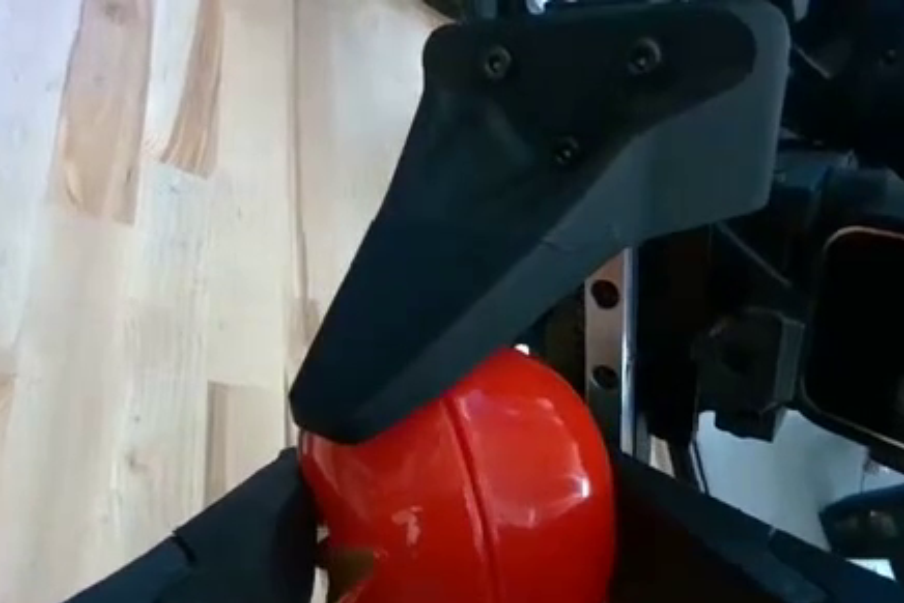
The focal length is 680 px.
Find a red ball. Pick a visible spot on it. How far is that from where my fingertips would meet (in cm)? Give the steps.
Where the fingertips would meet: at (468, 484), depth ≈ 10.9 cm
Red ball: at (463, 500), depth ≈ 8.5 cm
Ahead = object depth − fingertip depth = 8.5 − 10.9 = -2.4 cm
Right of the fingertips ≈ -0.3 cm
Down from the fingertips ≈ -0.2 cm
Straight-line distance = √(ahead² + right² + down²) = √((-2.4)² + (-0.3)² + (-0.2)²) = 2.4 cm
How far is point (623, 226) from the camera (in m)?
0.10
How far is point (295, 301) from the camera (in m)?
0.40
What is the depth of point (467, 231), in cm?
9.3
